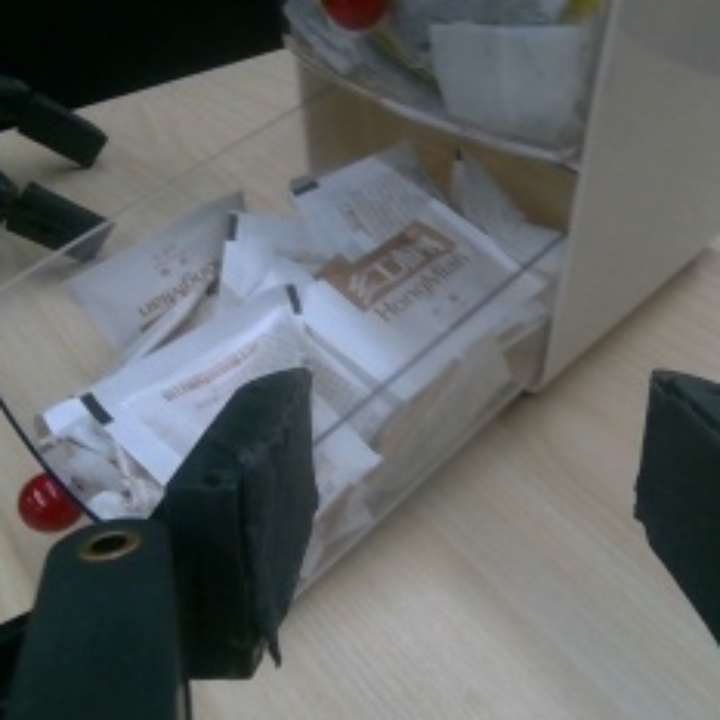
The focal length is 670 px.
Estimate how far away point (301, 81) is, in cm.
24.1
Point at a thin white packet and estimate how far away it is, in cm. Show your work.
Pixel: (137, 285)
Edge pixels: (92, 318), (223, 231)
Size in pixels = √((223 − 92)² + (318 − 231)²) = 157 px
Physical size ≈ 5.4 cm
Distance = focal length × physical size / size in pixels = 670 × 5.4 / 157 = 23.0 cm
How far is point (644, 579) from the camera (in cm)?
20.5
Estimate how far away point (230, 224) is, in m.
0.237
